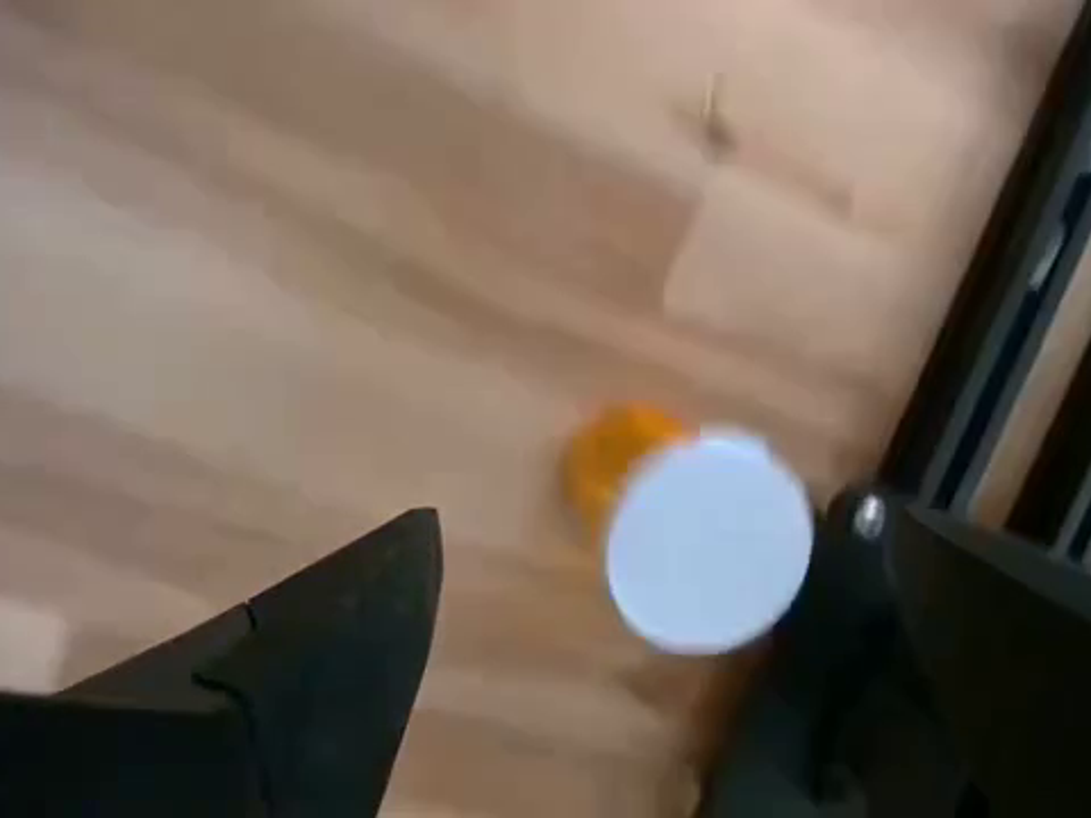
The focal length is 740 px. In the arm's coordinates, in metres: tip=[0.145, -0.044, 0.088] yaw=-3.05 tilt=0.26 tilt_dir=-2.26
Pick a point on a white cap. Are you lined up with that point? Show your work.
White cap: at (710, 535)
Spot straight below the gripper: (570, 404)
Error right in the picture ≈ 0.020 m
Error up in the picture ≈ -0.018 m
Picture right, in the arm's axes = (cos(yaw), sin(yaw)) = (cos(-3.05), sin(-3.05)) = (-0.996, -0.091)
Picture up, in the arm's axes = (-sin(yaw), cos(yaw)) = (0.091, -0.996)
Move = error right · picture right + error up · picture up = 0.020 · (-0.996, -0.091) + (-0.018) · (0.091, -0.996) = (-0.022, 0.016) m
New position = tip + move = (0.145, -0.044) + (-0.022, 0.016) = (0.123, -0.028) m
Distance to move = √((-0.022)² + 0.016²) = 0.027 m
Lined up (within 0.02 m)? 0.027 ≥ 0.02, so no
